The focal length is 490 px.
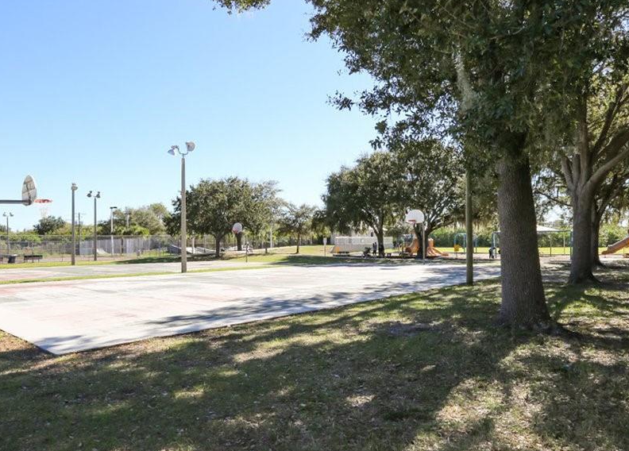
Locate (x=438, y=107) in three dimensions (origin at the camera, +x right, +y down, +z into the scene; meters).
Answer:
(2.05, -1.95, 8.07)

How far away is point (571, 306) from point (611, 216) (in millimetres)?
21480

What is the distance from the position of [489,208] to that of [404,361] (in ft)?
72.6

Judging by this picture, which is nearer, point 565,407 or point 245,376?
point 565,407

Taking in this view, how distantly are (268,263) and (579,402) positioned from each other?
27.9 metres

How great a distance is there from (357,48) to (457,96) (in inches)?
84.0

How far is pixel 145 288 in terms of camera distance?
47.6 feet

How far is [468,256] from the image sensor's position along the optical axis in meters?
14.5

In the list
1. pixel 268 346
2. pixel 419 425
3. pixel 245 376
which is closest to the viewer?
pixel 419 425

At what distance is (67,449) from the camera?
3526 millimetres

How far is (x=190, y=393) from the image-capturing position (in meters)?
4.67

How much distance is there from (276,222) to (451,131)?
5842cm

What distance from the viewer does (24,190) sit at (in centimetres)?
1139

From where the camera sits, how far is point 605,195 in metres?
20.9

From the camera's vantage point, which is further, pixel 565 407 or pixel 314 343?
pixel 314 343

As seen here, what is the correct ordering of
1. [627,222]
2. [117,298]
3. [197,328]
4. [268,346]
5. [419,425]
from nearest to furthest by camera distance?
[419,425] → [268,346] → [197,328] → [117,298] → [627,222]

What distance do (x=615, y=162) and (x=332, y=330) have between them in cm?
949

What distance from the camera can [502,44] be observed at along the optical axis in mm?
5054

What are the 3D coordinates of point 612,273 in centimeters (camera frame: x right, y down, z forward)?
(1073, 171, 1799)

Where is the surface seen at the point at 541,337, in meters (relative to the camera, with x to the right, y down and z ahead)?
(2.99, 1.48, 6.60)

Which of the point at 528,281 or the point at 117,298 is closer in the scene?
the point at 528,281

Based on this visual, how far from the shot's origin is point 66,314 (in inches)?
383

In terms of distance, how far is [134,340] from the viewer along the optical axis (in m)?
7.18
